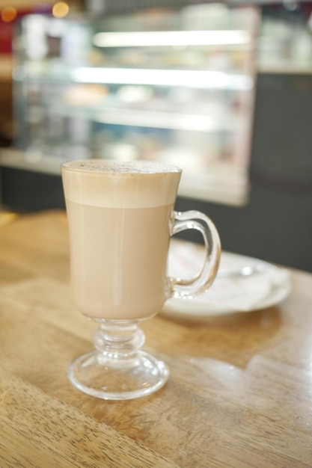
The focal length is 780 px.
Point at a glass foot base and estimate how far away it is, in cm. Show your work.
Pixel: (117, 375)
Edge pixels: (67, 374), (168, 375)
Apparent size = √((168 − 67)² + (375 − 374)²) = 101 px
Actual size ≈ 6.8 cm
Distance from the camera = focal length × actual size ÷ apparent size = 780 × 6.8 ÷ 101 = 52.5 cm
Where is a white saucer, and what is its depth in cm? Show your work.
Pixel: (227, 284)
Edge pixels: (170, 273), (289, 287)
Apparent size = √((289 − 170)² + (287 − 273)²) = 120 px
Actual size ≈ 10.2 cm
Distance from the camera = focal length × actual size ÷ apparent size = 780 × 10.2 ÷ 120 = 66.3 cm
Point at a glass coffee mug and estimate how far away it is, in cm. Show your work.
Pixel: (126, 267)
Edge pixels: (122, 399), (131, 161)
Apparent size = √((131 − 122)² + (399 − 161)²) = 238 px
Actual size ≈ 15.7 cm
Distance from the camera = focal length × actual size ÷ apparent size = 780 × 15.7 ÷ 238 = 51.5 cm
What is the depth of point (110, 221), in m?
0.504
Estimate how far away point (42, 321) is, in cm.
60.4
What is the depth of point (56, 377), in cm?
52.0
